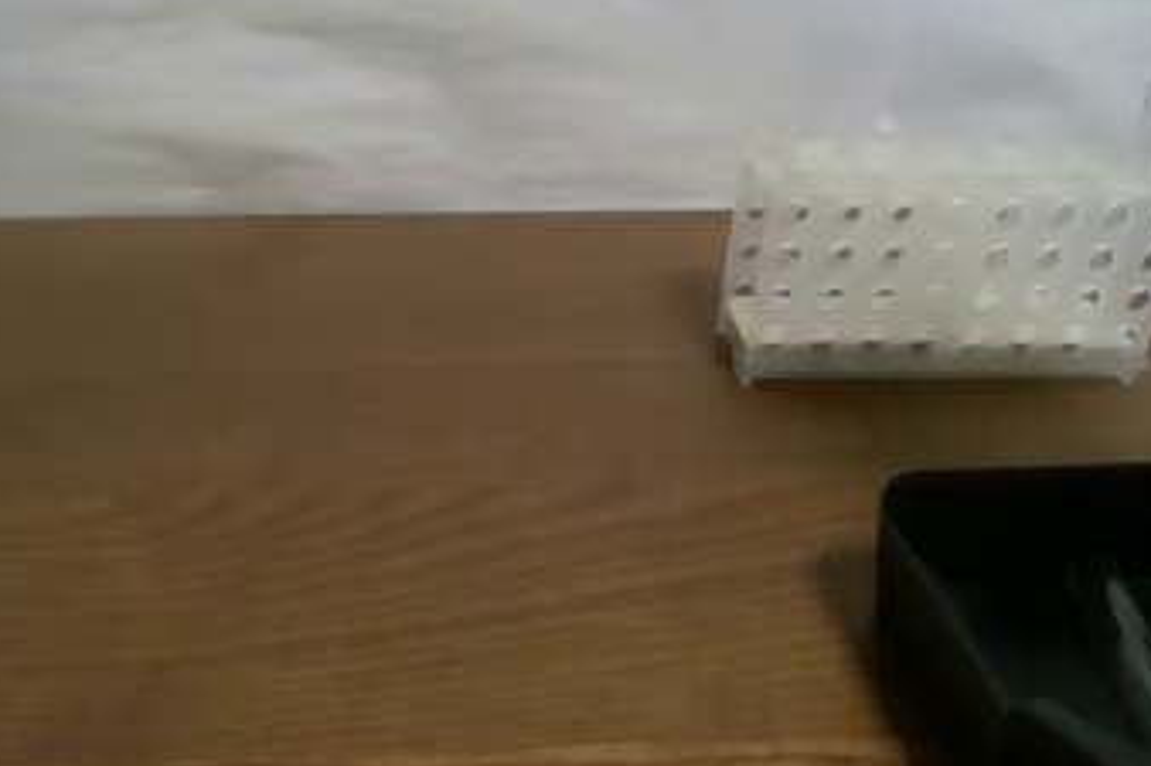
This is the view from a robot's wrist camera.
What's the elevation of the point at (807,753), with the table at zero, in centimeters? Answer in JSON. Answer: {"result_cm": 0.0}
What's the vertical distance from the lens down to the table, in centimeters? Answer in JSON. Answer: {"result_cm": 25.6}
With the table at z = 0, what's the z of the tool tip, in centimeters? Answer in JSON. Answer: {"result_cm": 17.6}
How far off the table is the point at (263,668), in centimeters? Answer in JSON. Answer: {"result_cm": 0.0}
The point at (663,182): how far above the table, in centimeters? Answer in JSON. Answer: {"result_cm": 1.7}
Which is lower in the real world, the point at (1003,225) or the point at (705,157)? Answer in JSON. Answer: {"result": "point at (705,157)"}
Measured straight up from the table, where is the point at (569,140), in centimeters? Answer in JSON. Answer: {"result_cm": 4.3}
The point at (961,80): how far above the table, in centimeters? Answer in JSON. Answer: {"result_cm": 7.6}
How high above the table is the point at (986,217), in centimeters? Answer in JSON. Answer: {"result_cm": 7.7}
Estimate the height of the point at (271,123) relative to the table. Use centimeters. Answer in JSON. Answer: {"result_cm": 5.5}
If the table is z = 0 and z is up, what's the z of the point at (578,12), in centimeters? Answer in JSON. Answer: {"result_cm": 11.4}
